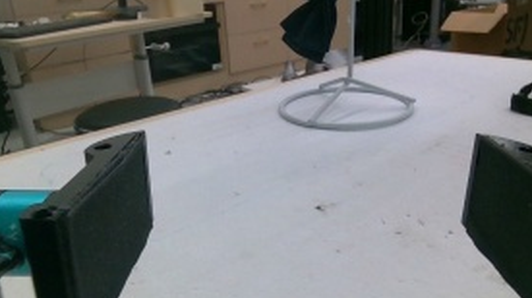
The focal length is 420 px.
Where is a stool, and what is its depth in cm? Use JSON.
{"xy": [122, 111], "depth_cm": 123.0}
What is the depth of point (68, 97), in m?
1.782
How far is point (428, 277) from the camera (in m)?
0.190
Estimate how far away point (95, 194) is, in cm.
7.5
